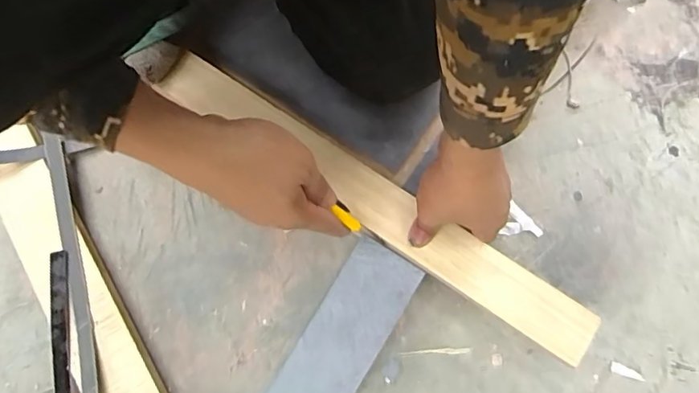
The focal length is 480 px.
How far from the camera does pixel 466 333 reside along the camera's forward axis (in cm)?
48.0

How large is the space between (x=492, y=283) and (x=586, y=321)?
0.284 ft

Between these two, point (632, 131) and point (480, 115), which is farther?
point (632, 131)

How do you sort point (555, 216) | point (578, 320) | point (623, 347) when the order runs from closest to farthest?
point (578, 320), point (623, 347), point (555, 216)

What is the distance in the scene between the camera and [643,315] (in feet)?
1.56

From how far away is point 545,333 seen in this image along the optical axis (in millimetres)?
412

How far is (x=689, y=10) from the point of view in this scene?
597 mm

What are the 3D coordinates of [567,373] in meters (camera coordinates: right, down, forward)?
(0.211, 0.171, 0.462)

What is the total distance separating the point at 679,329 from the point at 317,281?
1.195 ft

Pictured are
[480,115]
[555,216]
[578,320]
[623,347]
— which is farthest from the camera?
[555,216]

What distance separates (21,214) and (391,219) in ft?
1.25

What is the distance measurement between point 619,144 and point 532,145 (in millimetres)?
100

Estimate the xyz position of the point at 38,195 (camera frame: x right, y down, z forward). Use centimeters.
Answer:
(-32.1, -0.1, 51.0)

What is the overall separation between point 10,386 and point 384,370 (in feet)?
1.17

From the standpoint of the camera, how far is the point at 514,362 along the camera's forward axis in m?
0.47

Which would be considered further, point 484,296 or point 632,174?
point 632,174

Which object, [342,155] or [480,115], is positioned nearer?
[480,115]

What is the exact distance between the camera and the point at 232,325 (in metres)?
0.49

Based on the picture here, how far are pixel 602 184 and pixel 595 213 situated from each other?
0.04 metres

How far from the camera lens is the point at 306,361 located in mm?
471

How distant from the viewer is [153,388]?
17.73 inches

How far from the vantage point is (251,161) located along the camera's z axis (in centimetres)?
40.9

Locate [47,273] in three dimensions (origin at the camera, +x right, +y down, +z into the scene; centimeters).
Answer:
(-29.9, 7.6, 48.8)
